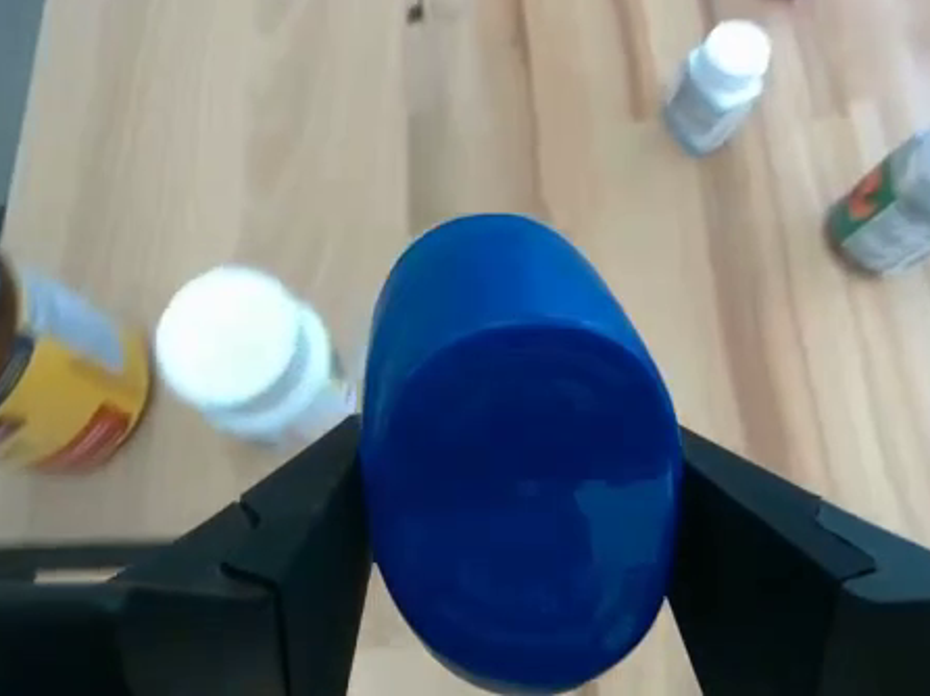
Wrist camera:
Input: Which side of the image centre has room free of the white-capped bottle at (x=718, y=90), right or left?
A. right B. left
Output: B
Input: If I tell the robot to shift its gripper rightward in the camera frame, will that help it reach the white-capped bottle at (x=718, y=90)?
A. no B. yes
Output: B
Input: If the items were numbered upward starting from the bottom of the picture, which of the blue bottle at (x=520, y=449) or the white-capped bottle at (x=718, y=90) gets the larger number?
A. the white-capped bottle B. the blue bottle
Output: A
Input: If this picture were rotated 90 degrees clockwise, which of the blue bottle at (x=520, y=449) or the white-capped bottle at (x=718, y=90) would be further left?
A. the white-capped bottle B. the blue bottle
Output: B
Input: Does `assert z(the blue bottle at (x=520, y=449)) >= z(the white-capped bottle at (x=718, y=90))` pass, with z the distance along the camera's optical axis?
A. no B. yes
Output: A
